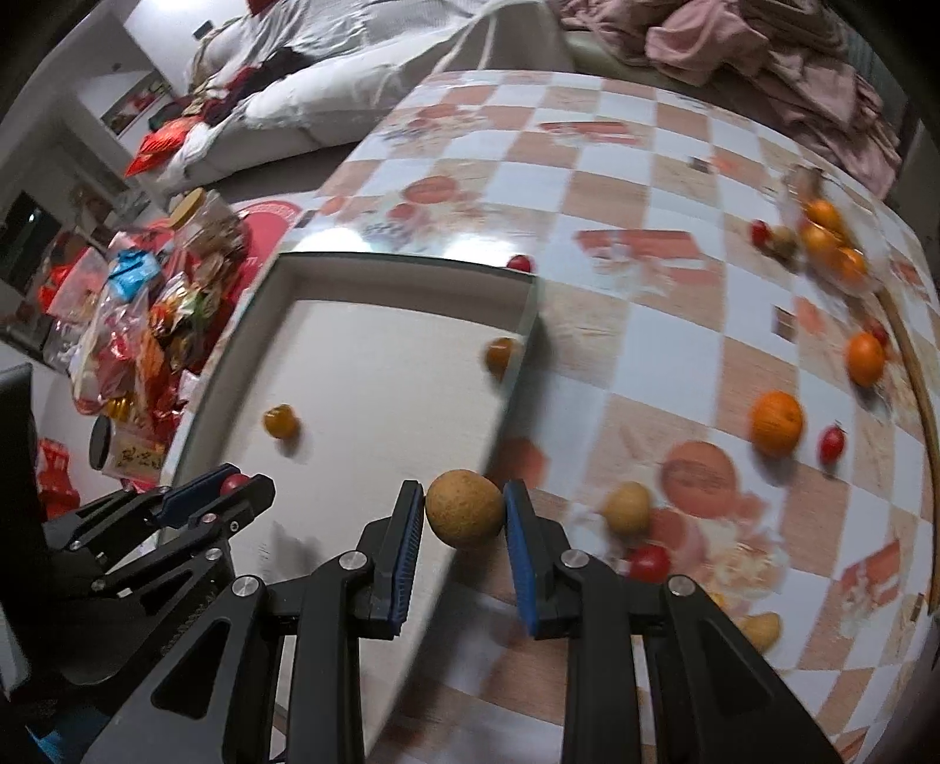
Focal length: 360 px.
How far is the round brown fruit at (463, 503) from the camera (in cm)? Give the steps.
Real size ≈ 2.4 cm
Edges: (457, 469), (471, 545)
Size in the image = √((471 - 457)² + (545 - 469)²) = 77 px
Distance = focal length × real size / size in the image = 360 × 2.4 / 77 = 11.2 cm
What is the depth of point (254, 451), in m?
0.227
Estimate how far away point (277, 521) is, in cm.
20.4
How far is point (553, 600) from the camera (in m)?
0.068
